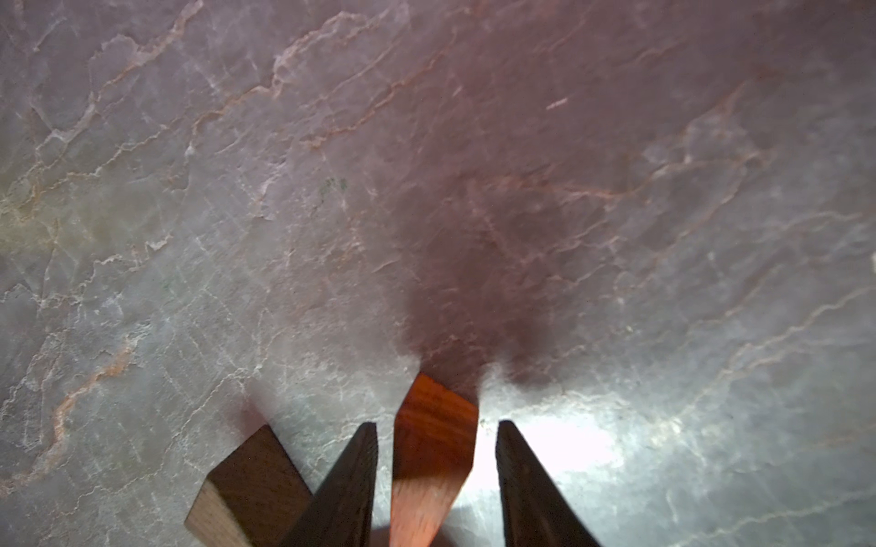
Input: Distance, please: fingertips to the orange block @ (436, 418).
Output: 0.009 m
